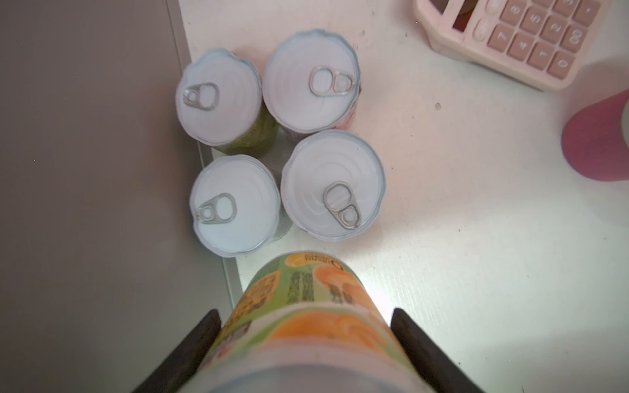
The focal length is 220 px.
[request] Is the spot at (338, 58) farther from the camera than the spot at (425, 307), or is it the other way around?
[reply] the spot at (425, 307)
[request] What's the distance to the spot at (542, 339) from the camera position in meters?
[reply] 0.182 m
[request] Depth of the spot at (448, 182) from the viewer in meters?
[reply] 0.200 m
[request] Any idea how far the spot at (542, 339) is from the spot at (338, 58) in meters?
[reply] 0.270 m
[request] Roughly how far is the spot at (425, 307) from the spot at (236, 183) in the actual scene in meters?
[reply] 0.195 m
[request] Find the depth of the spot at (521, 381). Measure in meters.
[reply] 0.184 m
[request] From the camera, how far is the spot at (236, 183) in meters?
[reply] 0.172 m
